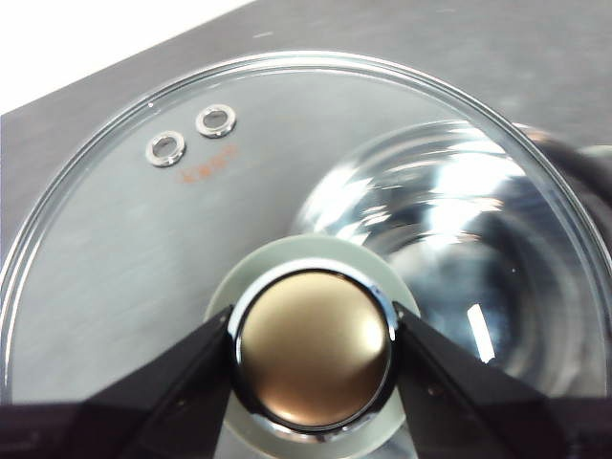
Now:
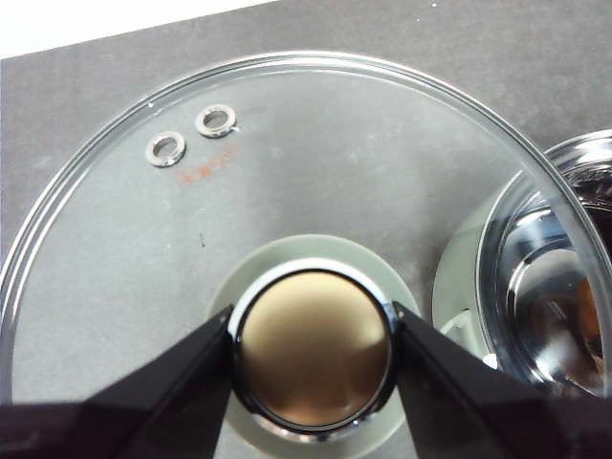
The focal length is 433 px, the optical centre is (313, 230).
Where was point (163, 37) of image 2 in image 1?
[15, 123]
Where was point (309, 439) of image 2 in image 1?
moved
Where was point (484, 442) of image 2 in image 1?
on the gripper
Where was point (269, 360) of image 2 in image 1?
moved
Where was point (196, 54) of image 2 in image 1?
[48, 131]
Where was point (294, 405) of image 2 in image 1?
moved
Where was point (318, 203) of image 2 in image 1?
[187, 252]
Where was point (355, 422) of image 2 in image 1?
moved
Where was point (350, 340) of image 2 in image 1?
moved
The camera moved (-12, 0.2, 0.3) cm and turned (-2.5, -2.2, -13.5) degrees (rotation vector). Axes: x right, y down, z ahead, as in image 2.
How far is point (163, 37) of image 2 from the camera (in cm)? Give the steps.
In image 1: (15, 123)
Lens distortion: small
Corrected for the turn = (15, 123) rotated by (2.5, 2.2, 13.5) degrees = (69, 41)
Shift in x = 69 − 163 = -94 px
Pixels from centre = 69 − 313 = -244 px
Depth = (focal length × move right − pixels from centre × move ahead) / shift = (433 × (-12) − (-244) × 0.3) / (-94) = (-5196 − (-73.2)) / (-94) = -5122.8 / (-94) = 54.5 cm
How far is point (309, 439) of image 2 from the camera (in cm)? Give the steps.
In image 1: it moved, so can't triangulate
Depth ≈ 10.4 cm
